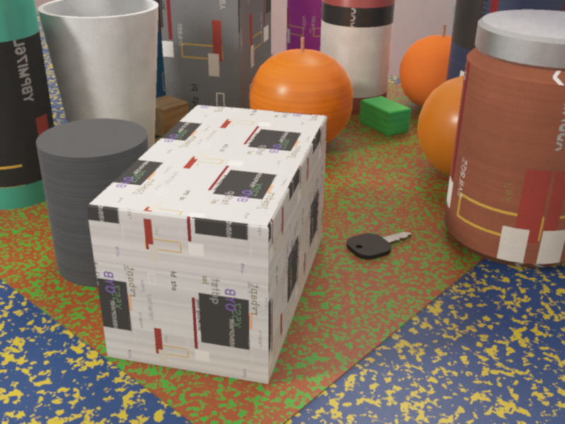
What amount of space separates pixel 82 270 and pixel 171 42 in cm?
25.7

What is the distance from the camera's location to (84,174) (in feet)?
1.026

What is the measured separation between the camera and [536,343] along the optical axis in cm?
30.7

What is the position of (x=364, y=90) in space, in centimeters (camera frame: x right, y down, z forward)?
(7.1, -10.5, 57.3)

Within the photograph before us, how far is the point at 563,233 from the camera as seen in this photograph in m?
0.348

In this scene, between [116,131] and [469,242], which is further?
[469,242]

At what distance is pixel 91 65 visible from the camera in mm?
414

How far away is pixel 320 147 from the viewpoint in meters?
0.342

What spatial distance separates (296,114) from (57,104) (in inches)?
12.86

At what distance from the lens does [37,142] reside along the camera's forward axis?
32.5 cm

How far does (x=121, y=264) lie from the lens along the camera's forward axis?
0.268 m

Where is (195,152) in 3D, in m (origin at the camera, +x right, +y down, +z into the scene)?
(-0.040, -0.027, 0.306)

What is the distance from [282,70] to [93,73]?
131mm

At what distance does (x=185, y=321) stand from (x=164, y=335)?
0.043 feet

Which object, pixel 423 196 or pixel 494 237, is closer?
pixel 494 237

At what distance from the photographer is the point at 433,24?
3.551 metres

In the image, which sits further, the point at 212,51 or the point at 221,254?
the point at 212,51
